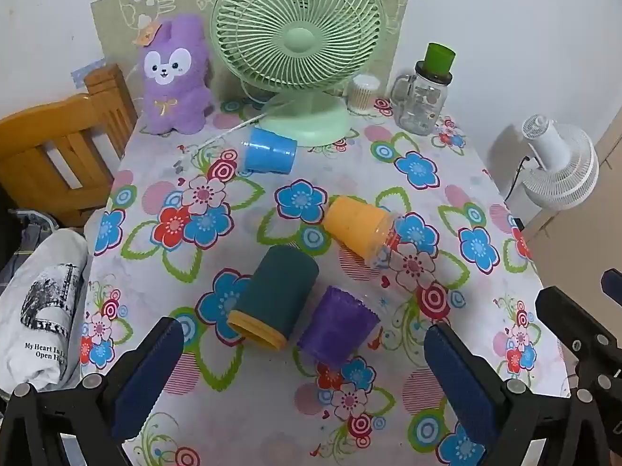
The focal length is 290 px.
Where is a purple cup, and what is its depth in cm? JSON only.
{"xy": [340, 330], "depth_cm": 27.3}
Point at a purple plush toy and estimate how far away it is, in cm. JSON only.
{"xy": [177, 78], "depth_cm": 40.9}
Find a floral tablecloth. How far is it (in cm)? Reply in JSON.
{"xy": [252, 418], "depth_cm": 27.1}
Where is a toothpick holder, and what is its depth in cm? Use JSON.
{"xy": [363, 92], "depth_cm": 50.9}
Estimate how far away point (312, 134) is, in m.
0.486
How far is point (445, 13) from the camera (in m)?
0.416
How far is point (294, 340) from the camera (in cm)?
32.2
